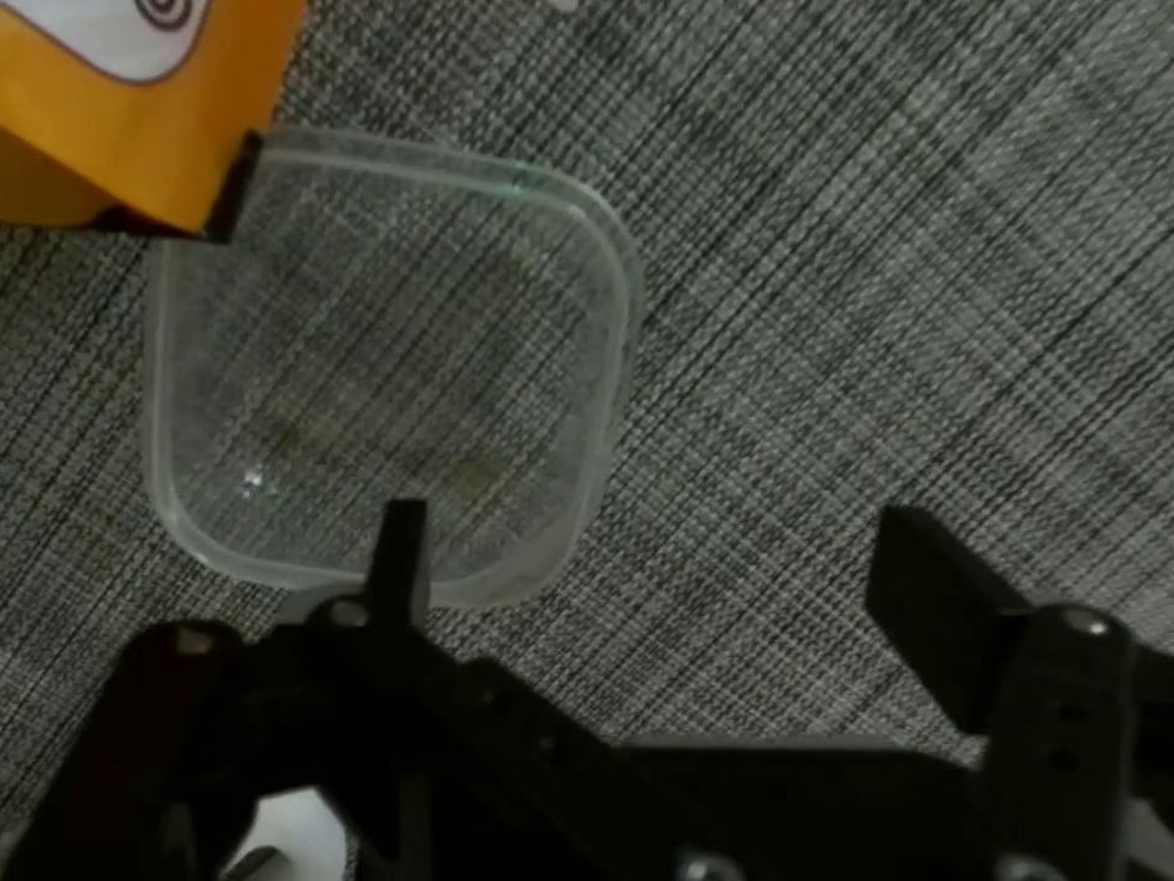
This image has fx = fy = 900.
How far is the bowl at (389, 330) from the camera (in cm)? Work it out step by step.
Real size ≈ 10.5 cm
Edge pixels: (145, 338), (622, 400)
Apparent size = √((622 − 145)² + (400 − 338)²) = 481 px
Distance = focal length × real size ÷ apparent size = 900 × 10.5 ÷ 481 = 19.6 cm
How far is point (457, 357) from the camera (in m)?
0.198
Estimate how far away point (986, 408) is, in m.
0.205
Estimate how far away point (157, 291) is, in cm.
19.1
